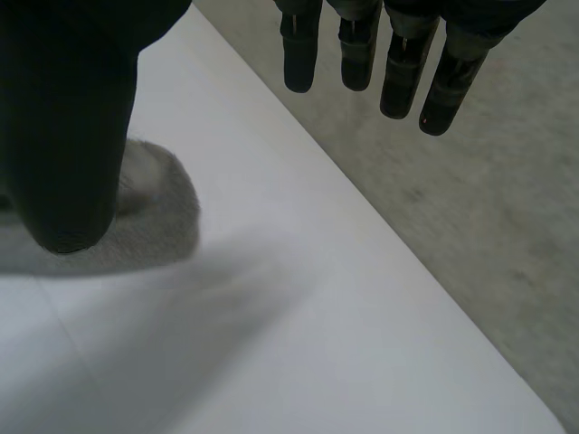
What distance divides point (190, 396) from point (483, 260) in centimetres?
51.7

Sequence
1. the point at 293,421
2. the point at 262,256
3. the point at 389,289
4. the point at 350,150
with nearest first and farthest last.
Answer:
the point at 293,421 → the point at 262,256 → the point at 389,289 → the point at 350,150

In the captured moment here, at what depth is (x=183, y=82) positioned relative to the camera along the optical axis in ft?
1.648

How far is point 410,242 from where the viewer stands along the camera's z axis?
0.632 metres

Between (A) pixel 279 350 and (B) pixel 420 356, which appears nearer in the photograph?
(A) pixel 279 350

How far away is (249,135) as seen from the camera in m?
0.520

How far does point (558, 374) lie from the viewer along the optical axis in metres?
0.547

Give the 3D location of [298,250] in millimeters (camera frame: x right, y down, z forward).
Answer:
(13, 42, 404)

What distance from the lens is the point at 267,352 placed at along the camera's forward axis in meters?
0.287

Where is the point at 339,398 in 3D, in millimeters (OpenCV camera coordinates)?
(46, 159, 306)

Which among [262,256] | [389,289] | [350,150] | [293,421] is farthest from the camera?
[350,150]

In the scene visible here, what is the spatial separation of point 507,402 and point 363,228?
31.6 cm

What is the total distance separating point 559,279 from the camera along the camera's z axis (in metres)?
0.526

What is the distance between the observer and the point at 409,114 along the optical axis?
0.596m

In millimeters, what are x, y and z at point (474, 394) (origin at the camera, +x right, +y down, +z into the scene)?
(243, 234, 457)

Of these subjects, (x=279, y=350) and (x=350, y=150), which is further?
(x=350, y=150)

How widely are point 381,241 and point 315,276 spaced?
0.706ft

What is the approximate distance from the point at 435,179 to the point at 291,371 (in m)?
0.431

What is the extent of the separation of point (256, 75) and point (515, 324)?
0.645 metres

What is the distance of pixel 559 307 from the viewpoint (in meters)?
0.532

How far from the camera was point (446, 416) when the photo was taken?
391 mm

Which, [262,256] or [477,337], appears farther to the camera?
[477,337]

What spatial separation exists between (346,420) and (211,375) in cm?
12.8
